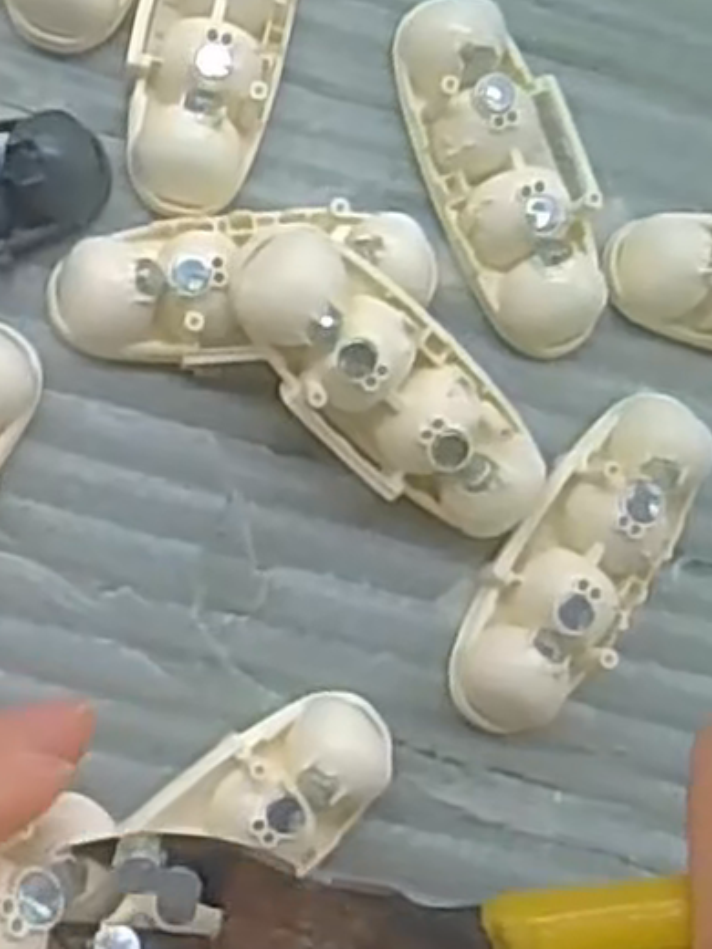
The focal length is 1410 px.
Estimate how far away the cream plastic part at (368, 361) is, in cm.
22.8
